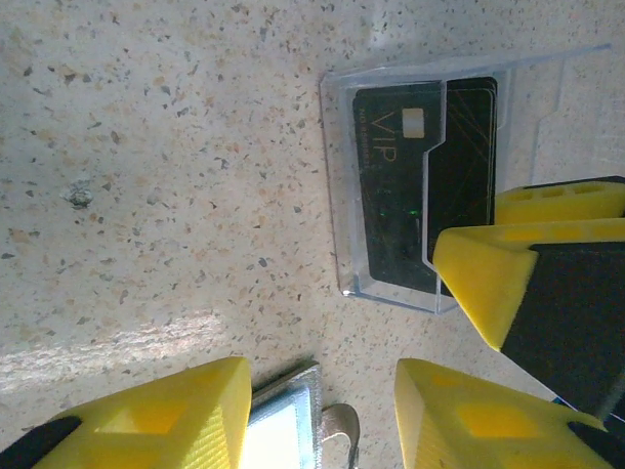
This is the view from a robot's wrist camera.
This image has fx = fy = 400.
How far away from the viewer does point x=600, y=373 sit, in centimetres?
That's 11.1 cm.
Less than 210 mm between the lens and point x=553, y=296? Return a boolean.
true
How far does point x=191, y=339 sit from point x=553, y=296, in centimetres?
Somewhere around 12.6 cm.
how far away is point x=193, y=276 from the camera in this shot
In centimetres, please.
Its depth is about 14.8 cm.
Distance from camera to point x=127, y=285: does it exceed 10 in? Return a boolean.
false
